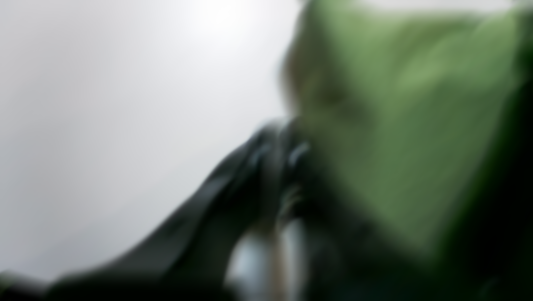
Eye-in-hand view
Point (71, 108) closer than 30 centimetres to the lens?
Yes.
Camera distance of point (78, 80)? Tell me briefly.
Around 11.4 centimetres.
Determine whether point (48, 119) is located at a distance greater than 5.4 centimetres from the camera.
Yes.
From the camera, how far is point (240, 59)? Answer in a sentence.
The camera is 12.6 centimetres from point (240, 59).
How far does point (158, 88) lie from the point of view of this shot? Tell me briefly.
12.0 centimetres or so.
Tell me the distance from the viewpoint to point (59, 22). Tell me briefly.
Looks like 11.1 centimetres.
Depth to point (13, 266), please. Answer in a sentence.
I'd say 11.7 centimetres.
